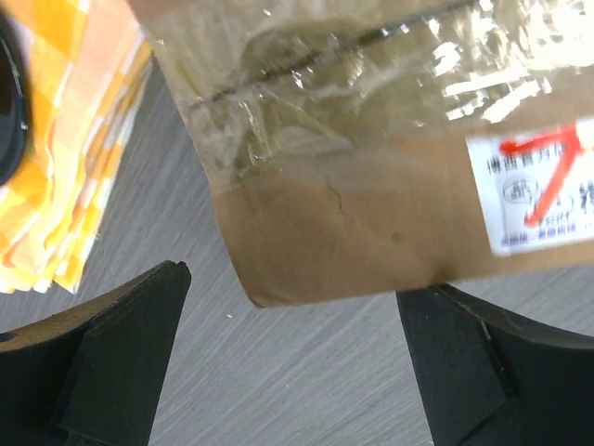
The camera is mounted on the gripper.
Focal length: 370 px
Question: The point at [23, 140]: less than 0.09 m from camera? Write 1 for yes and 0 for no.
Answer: 0

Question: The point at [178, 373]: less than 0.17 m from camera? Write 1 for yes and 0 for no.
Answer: 0

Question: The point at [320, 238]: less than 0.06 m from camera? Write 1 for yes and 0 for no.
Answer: 0

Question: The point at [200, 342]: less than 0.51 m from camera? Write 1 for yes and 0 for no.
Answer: 1

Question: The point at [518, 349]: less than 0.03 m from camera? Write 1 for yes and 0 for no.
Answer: 0

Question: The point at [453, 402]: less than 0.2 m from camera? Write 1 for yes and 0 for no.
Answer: 1

